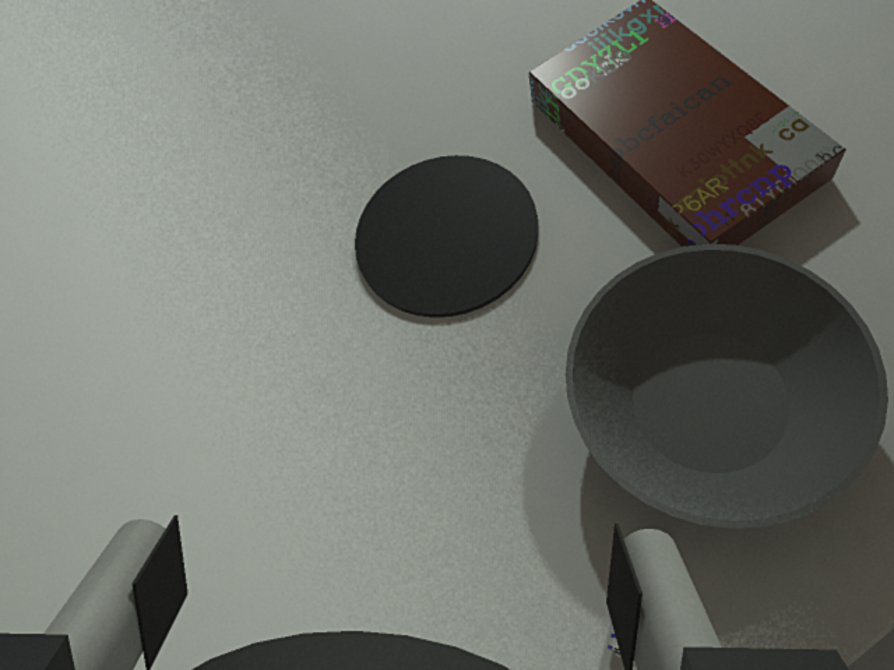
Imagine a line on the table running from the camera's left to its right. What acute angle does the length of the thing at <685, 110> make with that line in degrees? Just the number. 57
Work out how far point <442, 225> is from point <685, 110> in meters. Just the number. 0.14
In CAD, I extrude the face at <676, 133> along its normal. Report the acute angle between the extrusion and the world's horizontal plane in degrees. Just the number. 90
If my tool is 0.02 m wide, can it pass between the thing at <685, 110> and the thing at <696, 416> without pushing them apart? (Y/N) N
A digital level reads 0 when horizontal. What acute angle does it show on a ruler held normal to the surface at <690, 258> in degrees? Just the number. 25
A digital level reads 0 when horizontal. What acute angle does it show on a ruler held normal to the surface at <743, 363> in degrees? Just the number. 90
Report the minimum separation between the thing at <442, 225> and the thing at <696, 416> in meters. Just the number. 0.06
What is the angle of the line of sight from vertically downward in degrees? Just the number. 27
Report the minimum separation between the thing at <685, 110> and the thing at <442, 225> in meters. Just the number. 0.04
